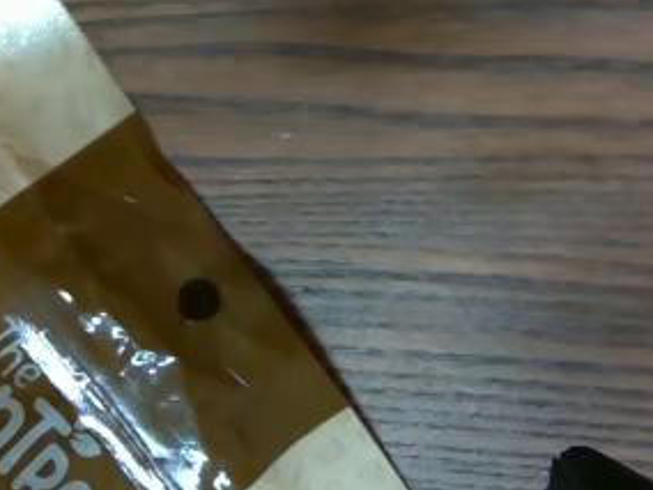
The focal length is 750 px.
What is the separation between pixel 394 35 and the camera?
120mm

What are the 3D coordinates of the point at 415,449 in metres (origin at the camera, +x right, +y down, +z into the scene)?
(0.016, 0.040, 0.153)

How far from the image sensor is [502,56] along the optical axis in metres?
0.122

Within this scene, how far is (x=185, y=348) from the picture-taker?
5.36 inches

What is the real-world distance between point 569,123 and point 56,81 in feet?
0.277

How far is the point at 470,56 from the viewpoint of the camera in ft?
0.399

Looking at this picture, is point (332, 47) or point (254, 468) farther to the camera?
point (254, 468)

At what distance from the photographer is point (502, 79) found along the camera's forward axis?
0.404 feet

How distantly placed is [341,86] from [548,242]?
1.74 inches

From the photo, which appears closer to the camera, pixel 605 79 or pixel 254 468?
pixel 605 79

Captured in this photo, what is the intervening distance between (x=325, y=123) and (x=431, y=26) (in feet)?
0.073

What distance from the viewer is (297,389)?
14.5 cm

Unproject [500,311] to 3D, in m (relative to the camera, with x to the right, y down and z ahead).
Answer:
(0.030, 0.012, 0.140)

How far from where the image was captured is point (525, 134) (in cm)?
12.7

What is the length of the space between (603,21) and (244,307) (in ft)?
0.245

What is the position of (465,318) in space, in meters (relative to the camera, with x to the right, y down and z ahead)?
(0.024, 0.013, 0.141)

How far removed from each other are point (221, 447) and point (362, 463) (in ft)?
0.095

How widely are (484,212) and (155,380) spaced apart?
2.56 inches

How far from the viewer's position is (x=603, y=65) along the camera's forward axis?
0.401 ft

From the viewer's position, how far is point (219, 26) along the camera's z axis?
0.120m
